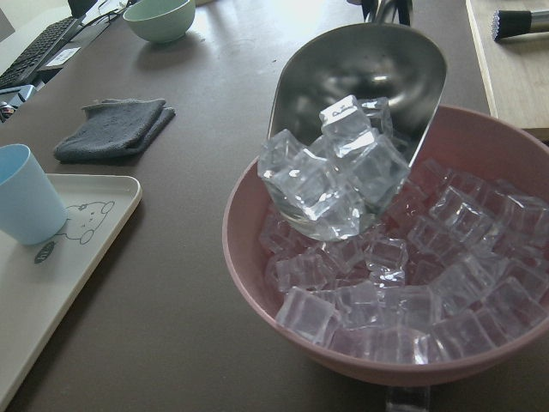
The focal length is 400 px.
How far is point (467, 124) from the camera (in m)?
0.273
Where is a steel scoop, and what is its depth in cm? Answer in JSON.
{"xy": [376, 59], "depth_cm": 25.2}
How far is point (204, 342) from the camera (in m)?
0.302
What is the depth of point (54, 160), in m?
0.539
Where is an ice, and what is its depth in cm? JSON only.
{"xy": [307, 315], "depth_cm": 20.9}
